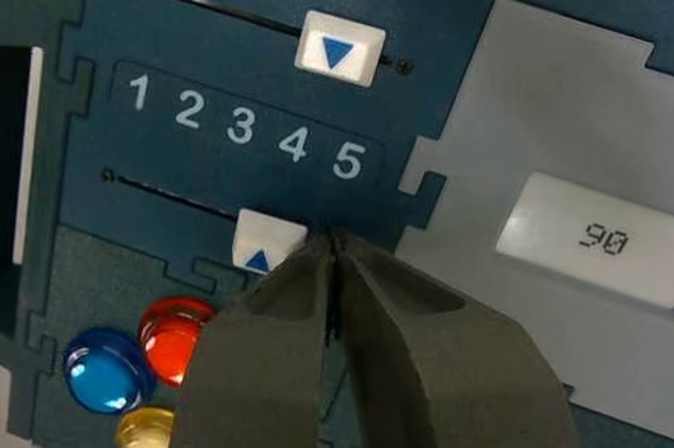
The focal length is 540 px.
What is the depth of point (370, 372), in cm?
10.8
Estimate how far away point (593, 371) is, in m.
0.151
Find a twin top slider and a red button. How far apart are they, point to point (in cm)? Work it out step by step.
Twin top slider: at (339, 54), depth ≈ 12.0 cm
Red button: at (176, 337), depth ≈ 16.4 cm
Difference in the image plane ≈ 9.1 cm
Depth difference = 16.4 − 12.0 = 4.4 cm
Total distance = √(difference in the image plane² + depth difference²) = √(9.1² + 4.4²) = 10.1 cm
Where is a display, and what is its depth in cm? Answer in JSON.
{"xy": [607, 239], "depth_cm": 13.9}
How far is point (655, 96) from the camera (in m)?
0.126
